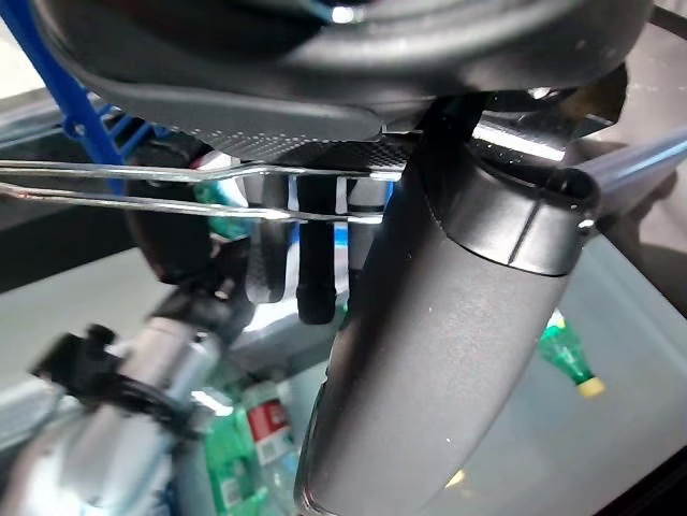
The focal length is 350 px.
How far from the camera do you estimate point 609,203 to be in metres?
0.597

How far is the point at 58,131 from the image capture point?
54.6 centimetres

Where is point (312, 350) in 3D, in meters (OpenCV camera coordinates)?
(-0.067, 0.157, 0.576)

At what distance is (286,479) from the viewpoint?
21.21 inches

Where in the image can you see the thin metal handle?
(161, 202)

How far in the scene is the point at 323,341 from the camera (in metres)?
0.558

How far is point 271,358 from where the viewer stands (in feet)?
1.716

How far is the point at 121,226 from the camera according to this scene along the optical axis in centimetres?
65.8

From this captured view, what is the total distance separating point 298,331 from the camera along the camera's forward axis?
47.7 centimetres

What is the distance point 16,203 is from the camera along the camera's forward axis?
576mm

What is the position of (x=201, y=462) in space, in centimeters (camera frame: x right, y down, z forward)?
(-25.7, 34.9, 59.0)
